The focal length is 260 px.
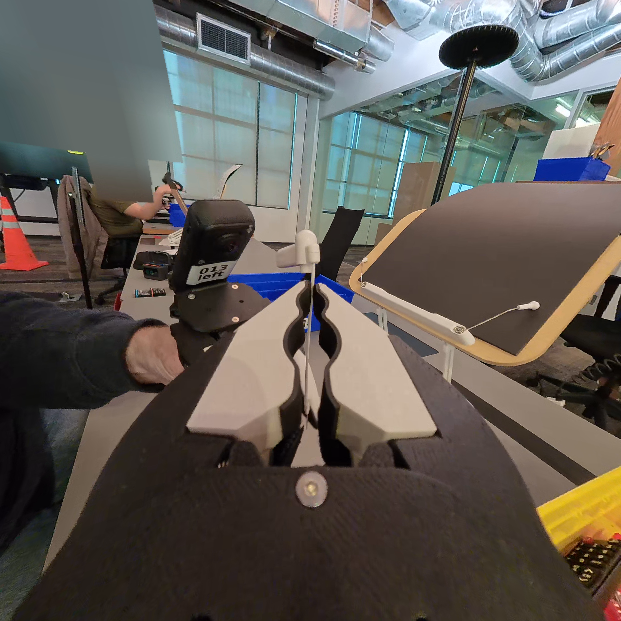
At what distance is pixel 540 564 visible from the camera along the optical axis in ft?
0.145

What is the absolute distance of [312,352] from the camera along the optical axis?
0.588m

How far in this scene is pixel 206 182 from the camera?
4783 mm

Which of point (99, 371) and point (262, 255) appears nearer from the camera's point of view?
point (99, 371)

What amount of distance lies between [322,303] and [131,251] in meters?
2.467

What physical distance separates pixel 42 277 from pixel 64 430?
3305mm

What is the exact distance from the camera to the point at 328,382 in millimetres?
76

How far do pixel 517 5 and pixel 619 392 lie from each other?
10.476ft

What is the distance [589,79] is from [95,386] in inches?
187.70

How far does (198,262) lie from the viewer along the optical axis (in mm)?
194

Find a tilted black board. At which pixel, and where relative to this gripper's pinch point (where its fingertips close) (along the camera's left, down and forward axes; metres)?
[504,252], offset (-0.289, -0.072, 0.236)

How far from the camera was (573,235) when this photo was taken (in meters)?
0.350

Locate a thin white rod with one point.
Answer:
[308, 335]

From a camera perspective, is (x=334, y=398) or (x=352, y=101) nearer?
(x=334, y=398)

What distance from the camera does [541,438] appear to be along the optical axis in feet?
1.373

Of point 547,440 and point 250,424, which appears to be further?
point 547,440

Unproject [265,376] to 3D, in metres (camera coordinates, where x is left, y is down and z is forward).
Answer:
(0.014, 0.020, 0.078)

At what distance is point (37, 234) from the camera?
391.2 centimetres

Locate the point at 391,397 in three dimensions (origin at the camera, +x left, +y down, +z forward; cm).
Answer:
(-2.2, 2.4, 7.2)
